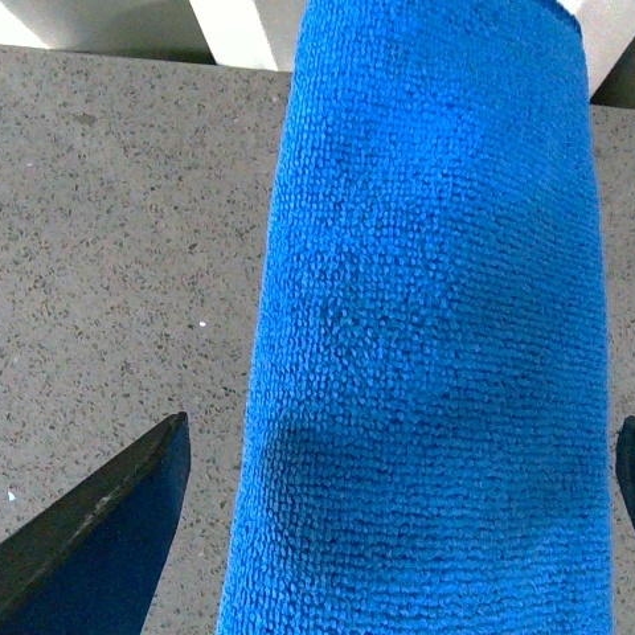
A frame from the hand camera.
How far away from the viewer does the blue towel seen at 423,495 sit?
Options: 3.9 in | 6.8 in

3.9 in

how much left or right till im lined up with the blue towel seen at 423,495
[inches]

right by 0.2 in

